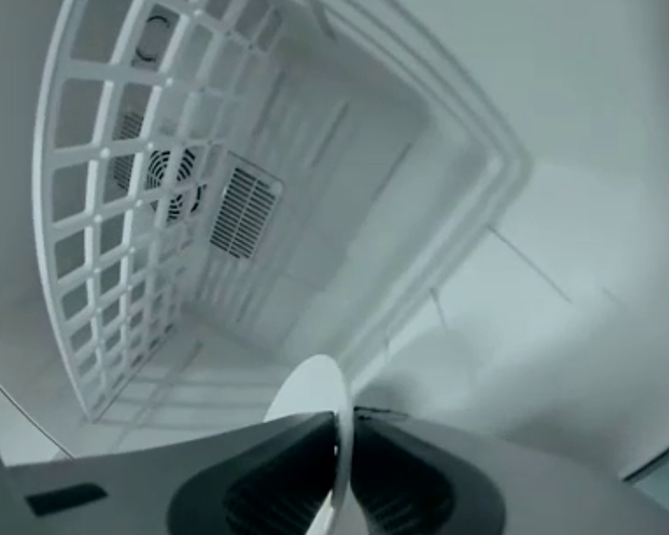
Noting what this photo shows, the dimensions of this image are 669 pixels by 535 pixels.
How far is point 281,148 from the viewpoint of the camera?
21.4 cm

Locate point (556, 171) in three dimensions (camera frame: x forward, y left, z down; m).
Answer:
(0.108, -0.113, -0.051)

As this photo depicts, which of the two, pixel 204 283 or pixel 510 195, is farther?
pixel 204 283

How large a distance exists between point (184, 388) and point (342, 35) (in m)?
0.349

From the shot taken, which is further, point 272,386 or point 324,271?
point 272,386

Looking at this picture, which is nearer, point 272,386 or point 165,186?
point 165,186

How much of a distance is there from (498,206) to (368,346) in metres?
0.171

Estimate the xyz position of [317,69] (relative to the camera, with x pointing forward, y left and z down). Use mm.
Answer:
(181, 13, -155)

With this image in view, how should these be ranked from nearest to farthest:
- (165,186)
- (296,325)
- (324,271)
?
(165,186) → (324,271) → (296,325)

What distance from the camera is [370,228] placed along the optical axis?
0.233 m

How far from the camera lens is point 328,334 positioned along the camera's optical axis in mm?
293

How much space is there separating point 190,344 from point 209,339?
2.6cm

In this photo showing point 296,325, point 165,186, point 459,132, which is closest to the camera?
point 165,186

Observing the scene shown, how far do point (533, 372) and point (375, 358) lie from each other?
15.2 centimetres

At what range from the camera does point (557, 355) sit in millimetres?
77

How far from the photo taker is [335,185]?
22.1cm

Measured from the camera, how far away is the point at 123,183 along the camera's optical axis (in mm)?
251

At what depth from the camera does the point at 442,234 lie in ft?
0.713

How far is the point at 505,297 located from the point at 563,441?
0.245 ft

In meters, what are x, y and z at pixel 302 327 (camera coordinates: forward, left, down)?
(0.295, 0.037, 0.068)

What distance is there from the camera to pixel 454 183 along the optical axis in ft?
0.665

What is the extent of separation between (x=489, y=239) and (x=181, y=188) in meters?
0.214

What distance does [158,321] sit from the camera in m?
0.246
